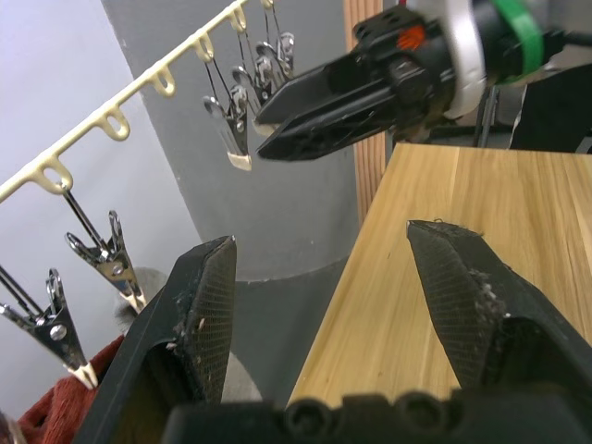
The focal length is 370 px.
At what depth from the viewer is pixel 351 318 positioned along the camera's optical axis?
347 millimetres

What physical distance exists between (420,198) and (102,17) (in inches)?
33.31

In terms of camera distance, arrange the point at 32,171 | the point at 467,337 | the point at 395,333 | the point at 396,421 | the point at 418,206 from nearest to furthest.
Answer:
the point at 396,421
the point at 467,337
the point at 32,171
the point at 395,333
the point at 418,206

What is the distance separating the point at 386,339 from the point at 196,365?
0.292 m

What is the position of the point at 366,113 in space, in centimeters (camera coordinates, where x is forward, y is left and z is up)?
(15.9, -2.8, 4.5)

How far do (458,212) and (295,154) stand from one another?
13.27 inches

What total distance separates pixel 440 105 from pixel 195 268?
144 millimetres

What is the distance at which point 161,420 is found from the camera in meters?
0.063

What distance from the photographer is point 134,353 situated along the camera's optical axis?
0.061m

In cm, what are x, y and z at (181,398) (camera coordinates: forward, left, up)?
(6.7, 2.2, -3.3)

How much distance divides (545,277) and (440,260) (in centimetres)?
34.4

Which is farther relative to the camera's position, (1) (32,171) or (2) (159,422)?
(1) (32,171)

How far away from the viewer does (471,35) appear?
0.523 feet

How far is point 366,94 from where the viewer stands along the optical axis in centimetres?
16.2

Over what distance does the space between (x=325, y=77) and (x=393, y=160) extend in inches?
15.45

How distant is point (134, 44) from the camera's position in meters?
0.883

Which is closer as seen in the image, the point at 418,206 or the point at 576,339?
the point at 576,339

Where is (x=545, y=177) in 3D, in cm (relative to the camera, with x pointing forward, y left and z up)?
(48.3, -32.1, 5.4)

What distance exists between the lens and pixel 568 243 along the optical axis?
389mm

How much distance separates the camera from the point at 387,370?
309 mm

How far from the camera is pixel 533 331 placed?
2.47 inches

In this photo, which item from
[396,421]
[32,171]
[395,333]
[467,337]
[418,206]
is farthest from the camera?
[418,206]

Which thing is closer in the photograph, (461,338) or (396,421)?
(396,421)
